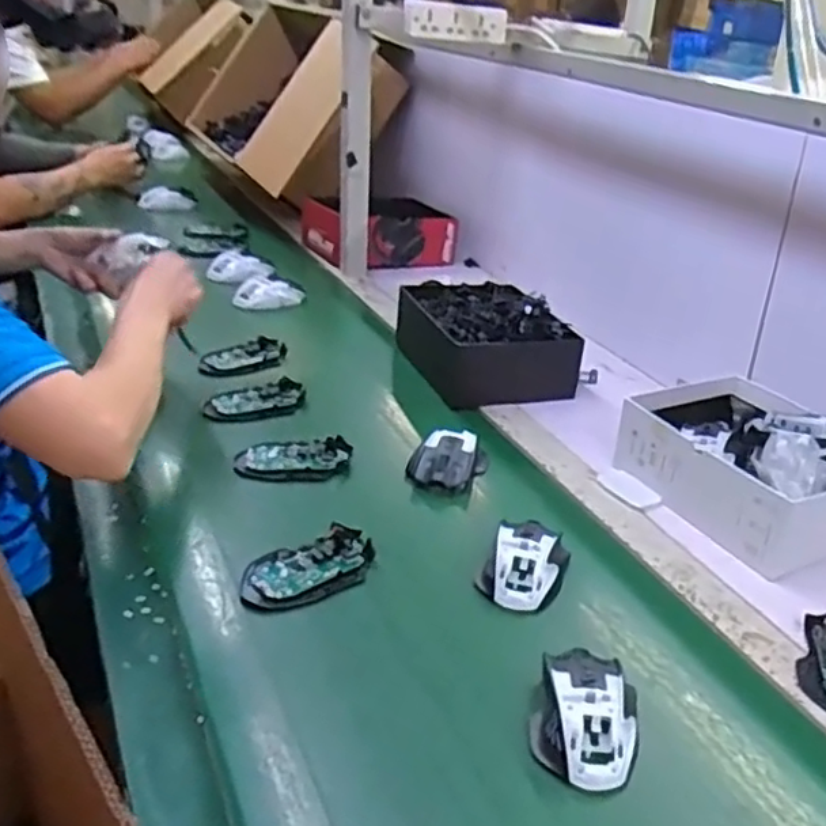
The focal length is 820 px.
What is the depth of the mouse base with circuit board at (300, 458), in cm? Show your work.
Endpoints: (233, 467), (352, 455)
True size ≈ 12.5 cm
Size in pixels = √((352 - 233)² + (467 - 455)²) = 120 px
Depth = focal length · true size / size in pixels = 820 · 12.5 / 120 = 85.4 cm
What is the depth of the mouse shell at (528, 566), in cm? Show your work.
Endpoints: (542, 524), (507, 610)
True size ≈ 8.3 cm
Size in pixels = √((542 - 507)² + (610 - 524)²) = 93 px
Depth = focal length · true size / size in pixels = 820 · 8.3 / 93 = 73.2 cm
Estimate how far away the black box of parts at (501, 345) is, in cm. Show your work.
Endpoints: (396, 342), (584, 342)
True size ≈ 26.0 cm
Size in pixels = 584 - 396 = 188 px
Depth = focal length · true size / size in pixels = 820 · 26.0 / 188 = 113.4 cm
